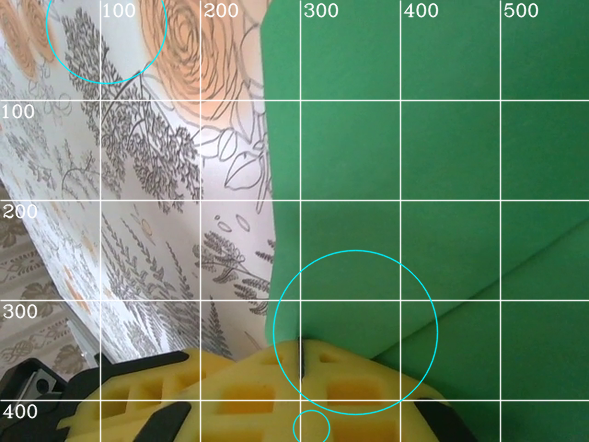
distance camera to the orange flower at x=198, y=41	7.8 centimeters.
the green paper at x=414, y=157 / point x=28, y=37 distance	18.3 centimeters.
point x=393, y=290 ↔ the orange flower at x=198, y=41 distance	6.6 centimeters.
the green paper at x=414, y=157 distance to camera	5.2 centimeters.
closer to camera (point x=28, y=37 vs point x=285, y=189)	Point x=285, y=189.
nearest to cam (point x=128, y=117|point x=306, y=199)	Point x=306, y=199.
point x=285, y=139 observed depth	6.9 centimeters.
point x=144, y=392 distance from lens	11.3 centimeters.
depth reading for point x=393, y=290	6.5 centimeters.
